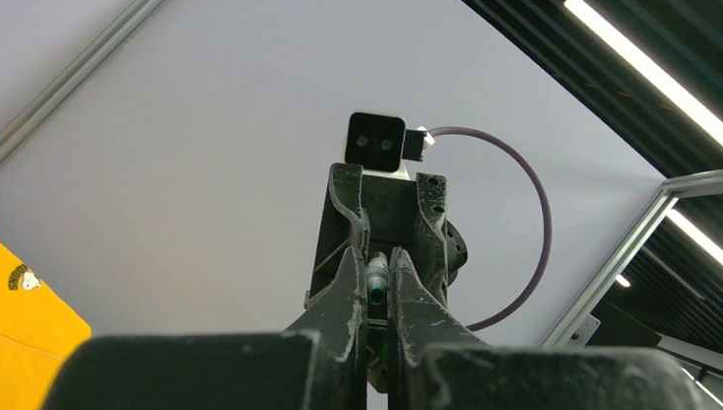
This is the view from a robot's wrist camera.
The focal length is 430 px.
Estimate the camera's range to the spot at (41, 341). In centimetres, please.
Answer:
Approx. 58.4 centimetres
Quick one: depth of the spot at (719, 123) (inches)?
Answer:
Approx. 80.7 inches
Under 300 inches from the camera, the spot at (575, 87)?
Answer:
Yes
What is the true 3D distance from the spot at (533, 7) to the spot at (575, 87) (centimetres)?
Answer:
Approx. 61.7 centimetres
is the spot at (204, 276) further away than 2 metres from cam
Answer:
No
